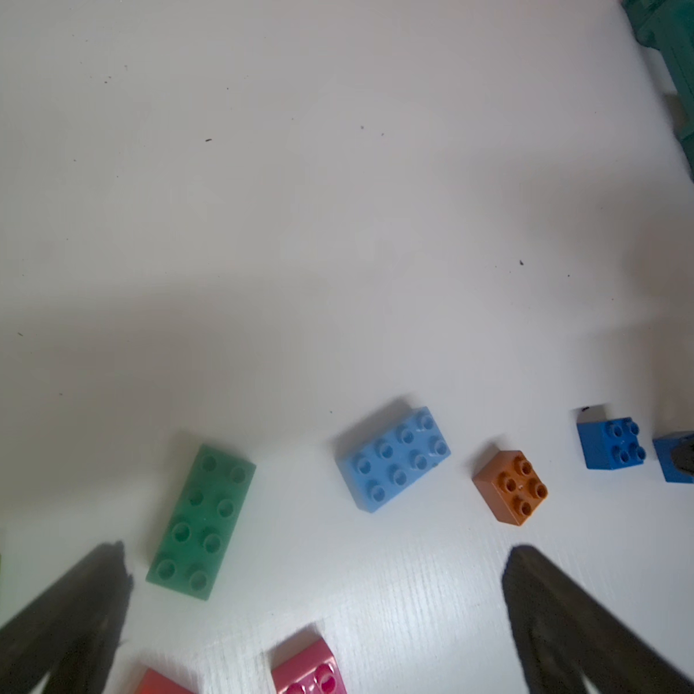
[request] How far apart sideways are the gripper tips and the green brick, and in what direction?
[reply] Measured left/right from the fingertips, the green brick sits 0.057 meters left.
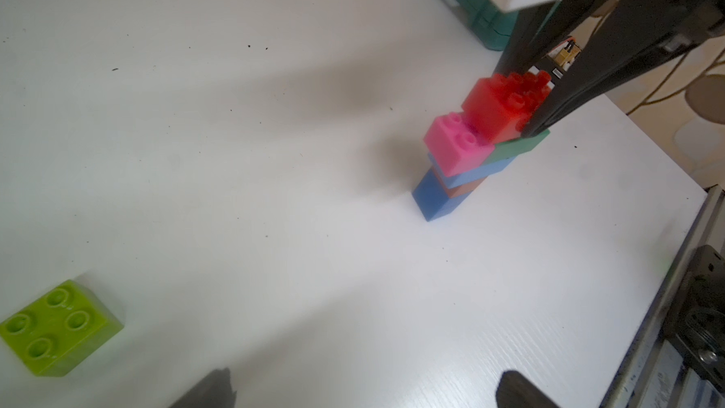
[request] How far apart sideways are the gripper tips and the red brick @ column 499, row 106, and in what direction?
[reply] Measured left/right from the fingertips, the red brick @ column 499, row 106 sits 0.079 meters right.
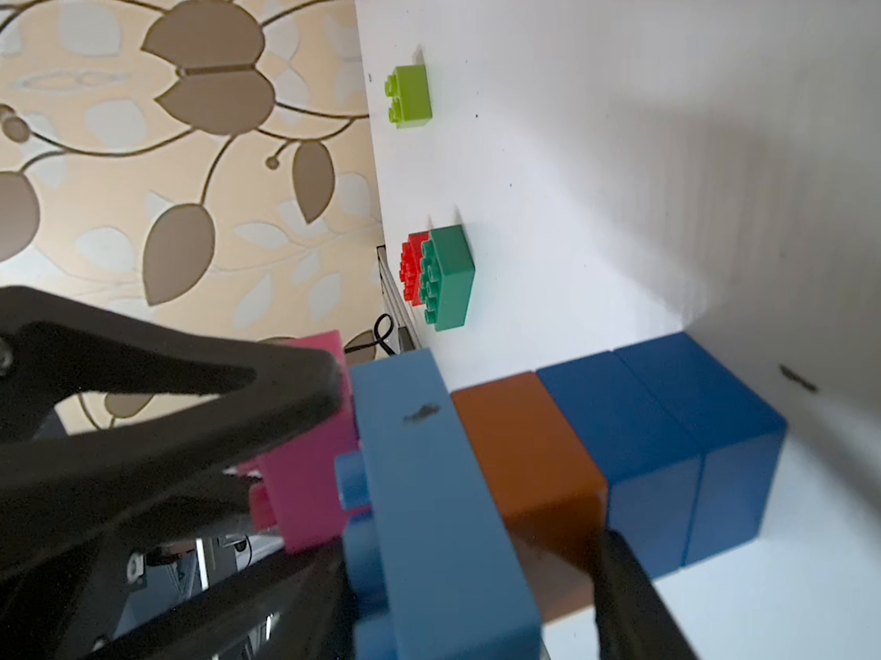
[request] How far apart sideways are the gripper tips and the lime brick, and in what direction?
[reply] Measured left/right from the fingertips, the lime brick sits 0.036 meters left.
